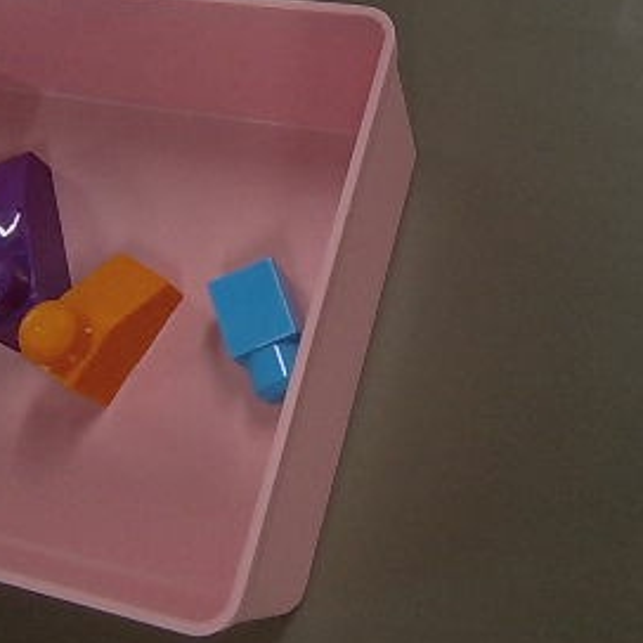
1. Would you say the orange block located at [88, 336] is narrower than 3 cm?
no
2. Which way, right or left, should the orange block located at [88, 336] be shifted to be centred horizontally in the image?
right
